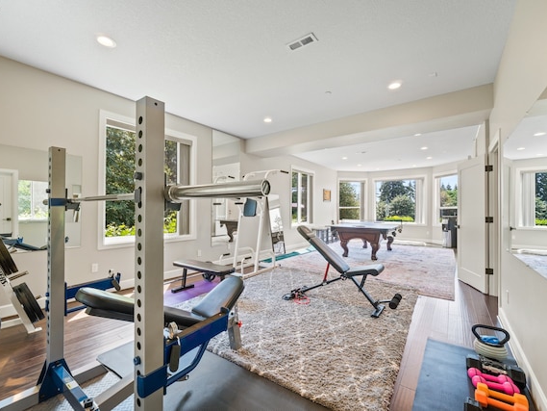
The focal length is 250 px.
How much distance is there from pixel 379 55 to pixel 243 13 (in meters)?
1.46

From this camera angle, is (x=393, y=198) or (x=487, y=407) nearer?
(x=487, y=407)

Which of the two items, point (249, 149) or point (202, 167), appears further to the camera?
point (249, 149)

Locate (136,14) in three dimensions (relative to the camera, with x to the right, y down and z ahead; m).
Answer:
(-1.13, -1.56, 2.04)

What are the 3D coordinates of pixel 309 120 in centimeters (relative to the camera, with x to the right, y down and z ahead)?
(62, -151, 457)

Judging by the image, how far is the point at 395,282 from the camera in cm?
412

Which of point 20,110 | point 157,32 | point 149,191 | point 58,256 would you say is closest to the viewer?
point 149,191

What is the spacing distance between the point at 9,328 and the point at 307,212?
7.11m

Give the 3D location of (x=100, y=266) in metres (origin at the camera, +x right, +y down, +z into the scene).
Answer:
(-2.30, 0.80, 3.28)

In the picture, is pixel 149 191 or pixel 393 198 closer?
pixel 149 191

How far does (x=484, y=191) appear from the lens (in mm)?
3524

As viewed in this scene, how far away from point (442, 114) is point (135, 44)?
3818mm

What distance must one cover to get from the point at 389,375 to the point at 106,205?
3.84m

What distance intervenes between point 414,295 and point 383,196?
7.36m

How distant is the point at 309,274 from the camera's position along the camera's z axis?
172 inches

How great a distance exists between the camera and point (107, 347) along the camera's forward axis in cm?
205

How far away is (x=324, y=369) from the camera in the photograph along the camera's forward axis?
5.94 ft

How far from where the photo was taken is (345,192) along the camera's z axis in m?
10.5

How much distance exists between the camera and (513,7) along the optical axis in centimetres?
207

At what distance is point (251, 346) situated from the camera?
2.09 metres

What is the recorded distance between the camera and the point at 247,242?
191 inches

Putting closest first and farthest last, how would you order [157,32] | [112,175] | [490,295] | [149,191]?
[149,191] → [157,32] → [490,295] → [112,175]

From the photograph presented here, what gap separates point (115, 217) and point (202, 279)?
1.73 meters
